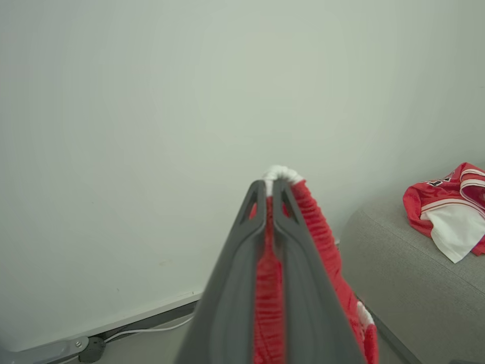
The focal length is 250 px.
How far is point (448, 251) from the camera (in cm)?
42.6
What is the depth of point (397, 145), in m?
0.800
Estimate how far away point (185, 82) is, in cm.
46.7
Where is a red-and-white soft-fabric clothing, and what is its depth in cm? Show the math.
Location: (458, 205)
Edges: (445, 176), (479, 254)
Size in pixels = √((479 − 445)² + (254 − 176)²) = 85 px
Real size ≈ 15.7 cm
Distance from the camera = focal length × real size / size in pixels = 250 × 15.7 / 85 = 46.2 cm
